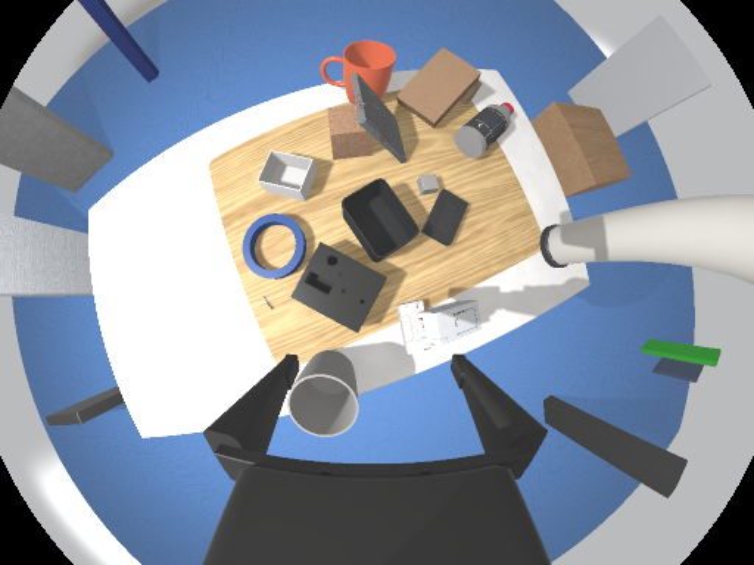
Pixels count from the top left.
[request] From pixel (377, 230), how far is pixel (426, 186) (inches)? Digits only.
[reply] 4.2
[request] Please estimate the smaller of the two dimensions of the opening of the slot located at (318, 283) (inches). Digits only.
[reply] 0.7
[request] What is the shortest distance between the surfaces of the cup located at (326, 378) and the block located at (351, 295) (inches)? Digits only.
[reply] 1.8
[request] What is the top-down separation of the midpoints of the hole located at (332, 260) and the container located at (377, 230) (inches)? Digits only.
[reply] 3.5
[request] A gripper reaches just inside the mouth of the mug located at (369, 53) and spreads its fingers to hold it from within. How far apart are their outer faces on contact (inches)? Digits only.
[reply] 3.2
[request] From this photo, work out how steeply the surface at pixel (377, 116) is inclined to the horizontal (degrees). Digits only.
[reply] 58
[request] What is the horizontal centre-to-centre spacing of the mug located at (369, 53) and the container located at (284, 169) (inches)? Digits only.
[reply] 9.1
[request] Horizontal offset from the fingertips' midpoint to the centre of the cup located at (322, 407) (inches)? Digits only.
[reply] 4.0
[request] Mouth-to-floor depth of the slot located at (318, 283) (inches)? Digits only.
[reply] 1.0
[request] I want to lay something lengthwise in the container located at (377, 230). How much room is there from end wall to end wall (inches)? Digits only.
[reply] 3.8
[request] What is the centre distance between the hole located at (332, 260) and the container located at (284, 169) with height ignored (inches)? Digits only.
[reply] 6.4
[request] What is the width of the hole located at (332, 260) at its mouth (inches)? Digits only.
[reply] 0.6
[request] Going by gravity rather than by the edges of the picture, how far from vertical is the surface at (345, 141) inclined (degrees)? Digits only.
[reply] 0
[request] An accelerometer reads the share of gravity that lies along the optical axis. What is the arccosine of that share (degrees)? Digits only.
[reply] 6
